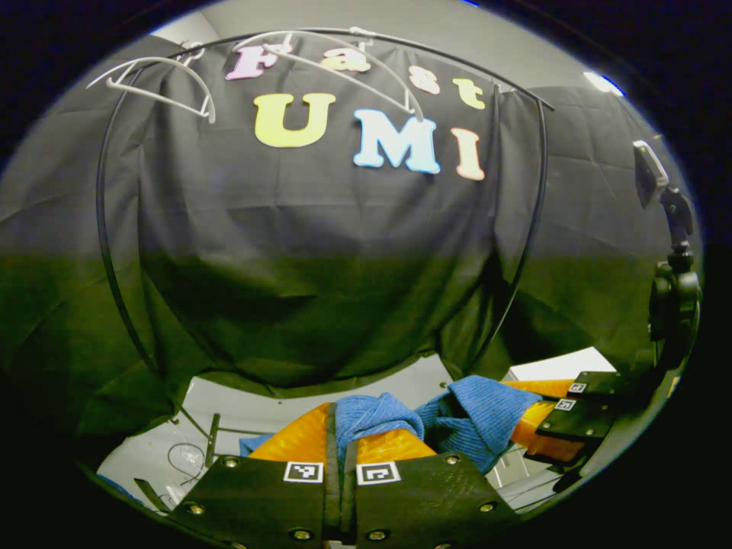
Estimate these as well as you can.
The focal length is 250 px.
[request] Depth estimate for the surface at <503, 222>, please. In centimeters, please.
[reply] 90.6 centimeters
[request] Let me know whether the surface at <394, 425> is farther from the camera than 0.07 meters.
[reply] Yep
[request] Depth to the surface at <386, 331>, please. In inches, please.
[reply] 42.0 inches
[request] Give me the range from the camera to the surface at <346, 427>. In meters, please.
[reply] 0.096 meters
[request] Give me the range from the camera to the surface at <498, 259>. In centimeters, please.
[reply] 99.7 centimeters
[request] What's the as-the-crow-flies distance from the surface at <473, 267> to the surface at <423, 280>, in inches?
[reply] 9.6 inches
